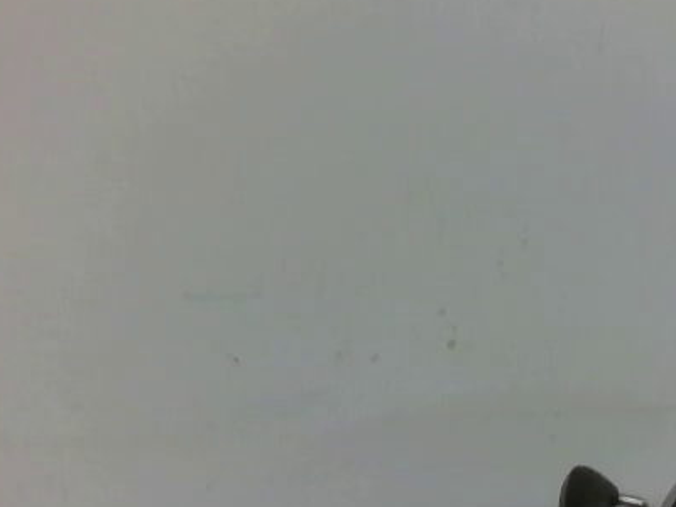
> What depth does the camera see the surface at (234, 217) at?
The distance from the camera to the surface at (234, 217) is 46.2 cm.
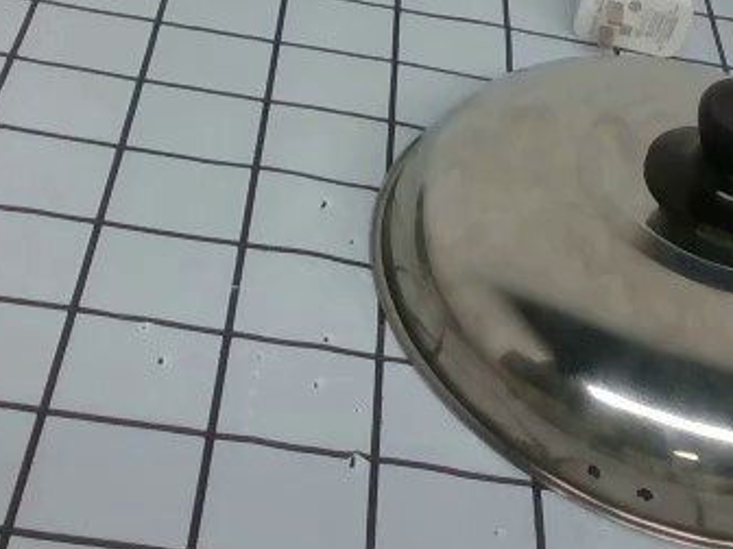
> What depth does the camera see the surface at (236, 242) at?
The distance from the camera to the surface at (236, 242) is 43.0 cm.
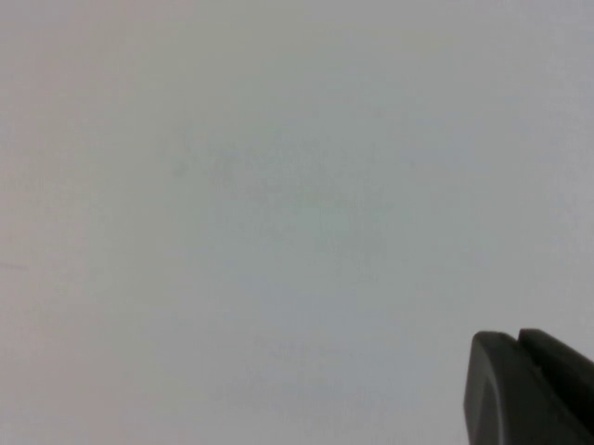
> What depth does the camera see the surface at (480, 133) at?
The distance from the camera to the surface at (480, 133) is 31.8 cm.
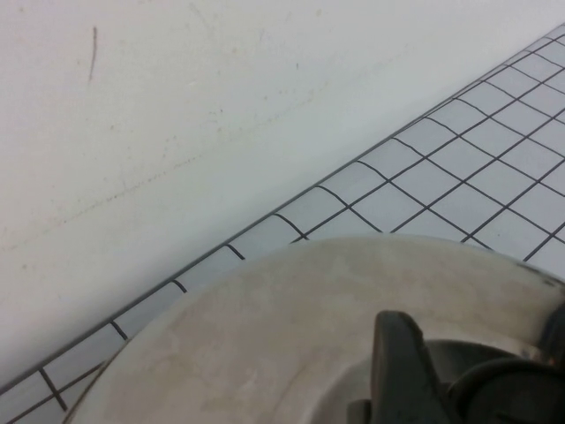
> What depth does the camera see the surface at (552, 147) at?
The distance from the camera to the surface at (552, 147) is 52.0 cm.
